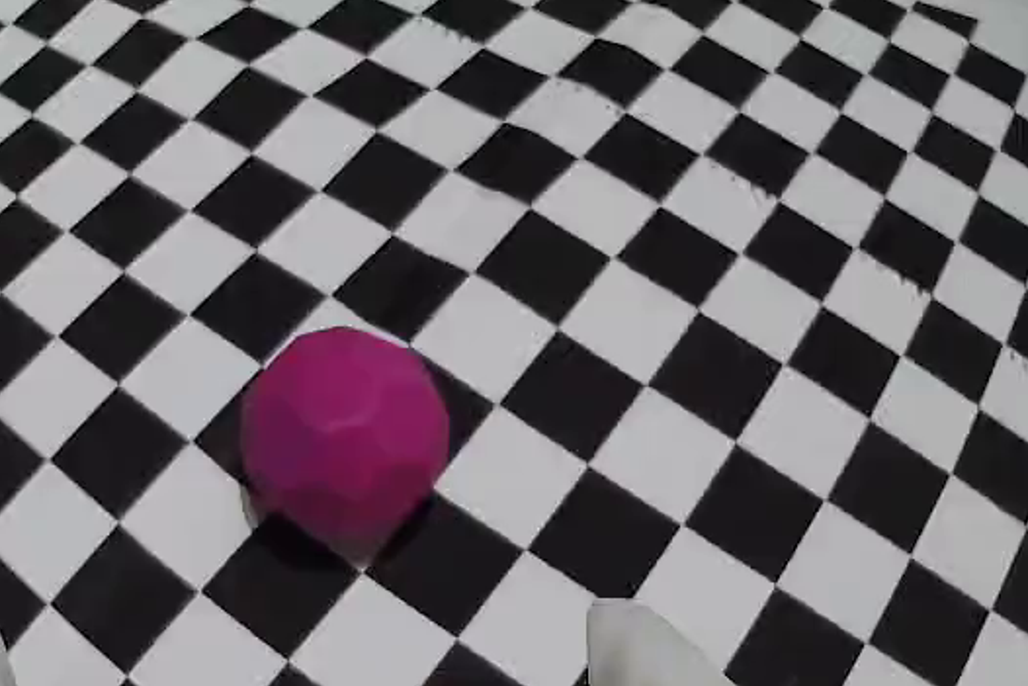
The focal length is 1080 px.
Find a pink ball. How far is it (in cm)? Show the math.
Pixel: (342, 438)
Opposite edges: (248, 383), (433, 485)
Apparent size = sqrt((433 - 248)^2 + (485 - 383)^2) = 211 px
Real size ≈ 3.4 cm
Distance from the camera = focal length * real size / apparent size = 1080 * 3.4 / 211 = 17.4 cm
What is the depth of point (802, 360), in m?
0.205
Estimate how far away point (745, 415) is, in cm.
19.9
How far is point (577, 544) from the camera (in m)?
0.186
